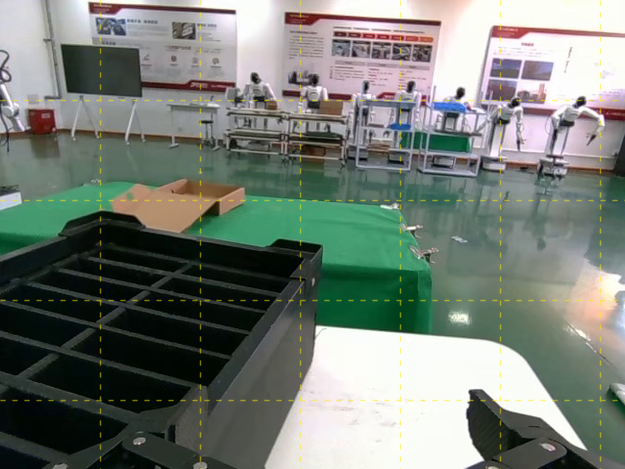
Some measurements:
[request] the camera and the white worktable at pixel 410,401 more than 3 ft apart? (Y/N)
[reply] N
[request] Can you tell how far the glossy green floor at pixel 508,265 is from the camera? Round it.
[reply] approximately 9 ft
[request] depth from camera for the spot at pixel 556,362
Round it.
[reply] approximately 5 ft
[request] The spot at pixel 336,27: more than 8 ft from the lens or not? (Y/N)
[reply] Y
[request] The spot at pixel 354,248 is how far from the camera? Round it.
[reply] approximately 3 ft
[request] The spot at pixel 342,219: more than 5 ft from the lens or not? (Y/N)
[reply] N
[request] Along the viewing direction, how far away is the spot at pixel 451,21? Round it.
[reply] approximately 17 ft
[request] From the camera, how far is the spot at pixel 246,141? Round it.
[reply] approximately 19 ft
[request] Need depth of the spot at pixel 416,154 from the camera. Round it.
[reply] approximately 18 ft
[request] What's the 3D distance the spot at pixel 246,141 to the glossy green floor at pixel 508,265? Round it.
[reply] approximately 14 ft
